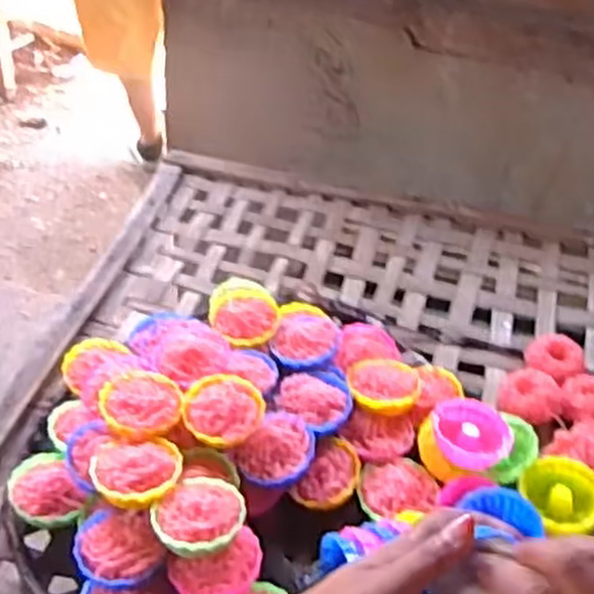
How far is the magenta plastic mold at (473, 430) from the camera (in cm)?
62.8
